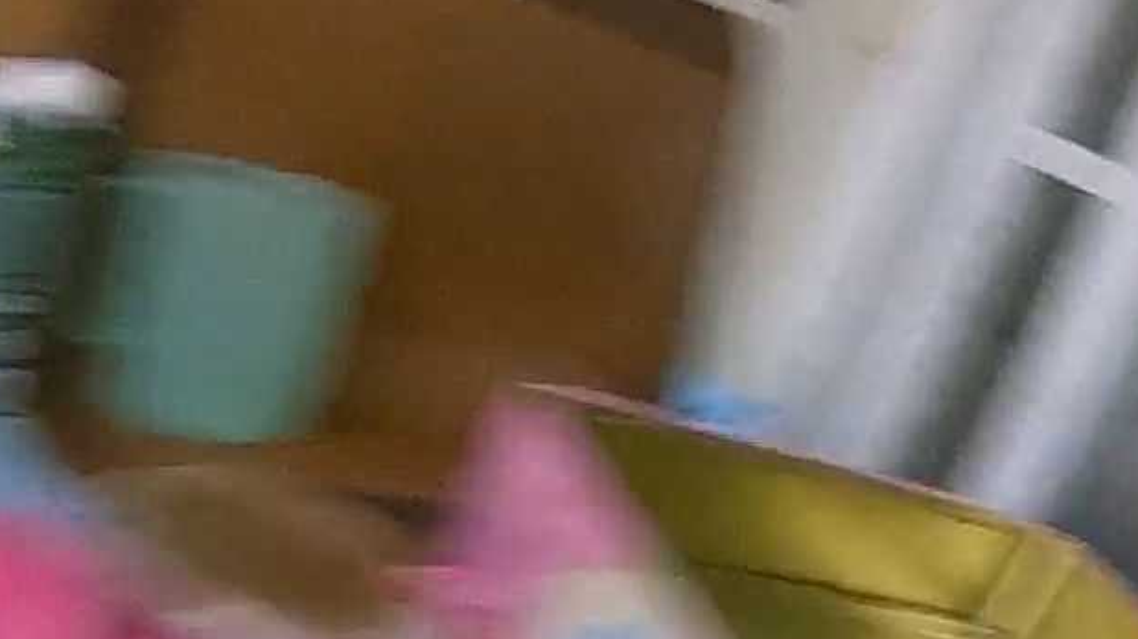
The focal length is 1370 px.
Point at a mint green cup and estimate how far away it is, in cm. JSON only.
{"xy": [234, 295], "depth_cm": 50.1}
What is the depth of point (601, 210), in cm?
64.6
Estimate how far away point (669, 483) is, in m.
0.52
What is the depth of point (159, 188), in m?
0.50
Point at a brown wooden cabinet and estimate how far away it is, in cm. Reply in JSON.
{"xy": [459, 137], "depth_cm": 59.0}
